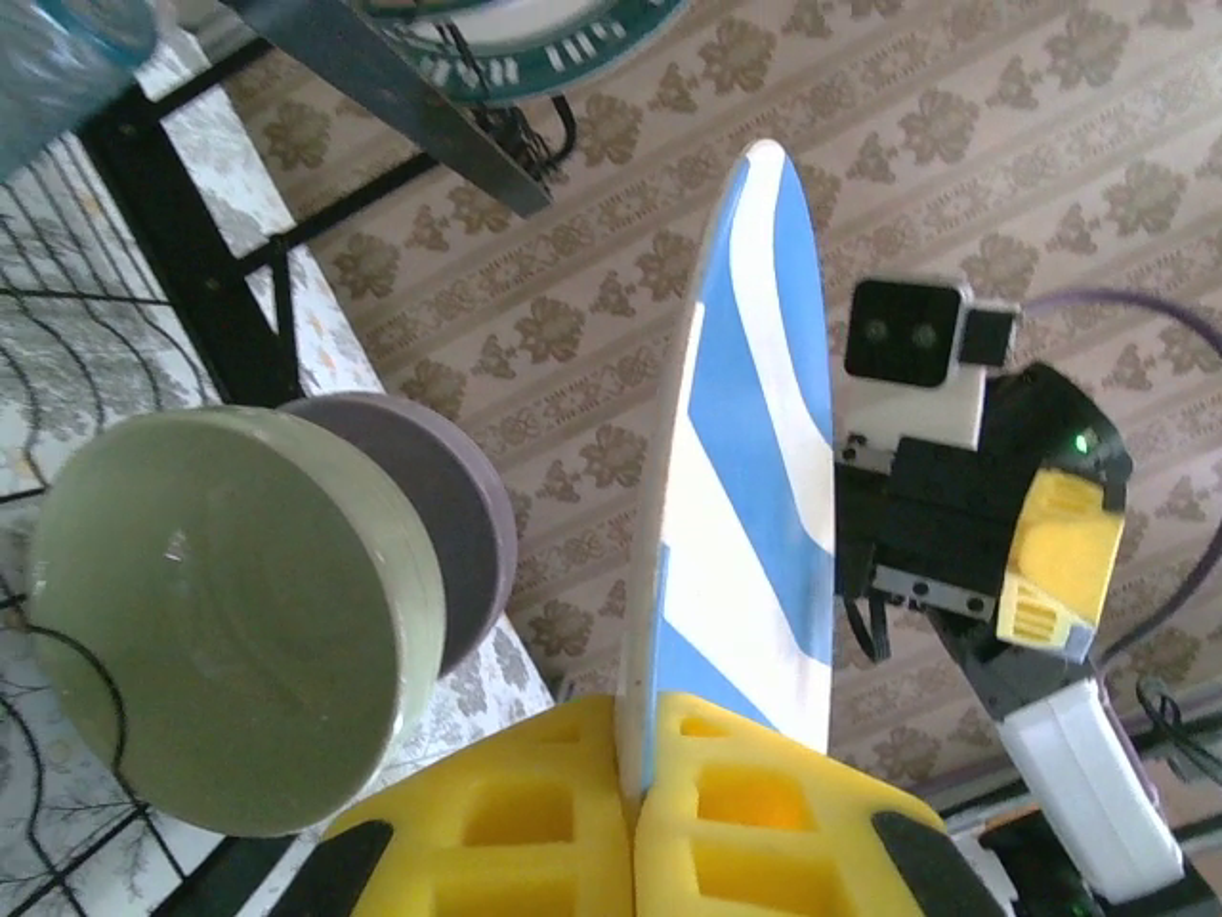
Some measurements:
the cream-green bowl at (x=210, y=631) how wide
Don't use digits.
Fifteen centimetres
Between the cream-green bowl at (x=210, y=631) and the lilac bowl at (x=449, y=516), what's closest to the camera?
The cream-green bowl
